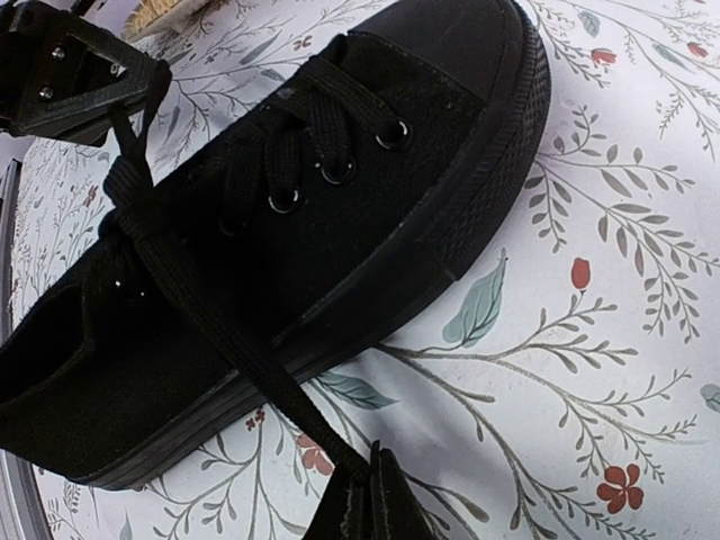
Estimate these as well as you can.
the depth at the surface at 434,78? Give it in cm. 9.0
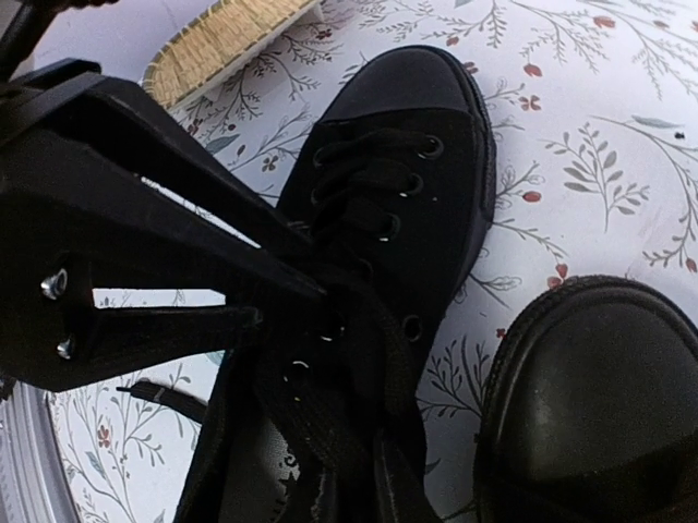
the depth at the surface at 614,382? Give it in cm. 7.0
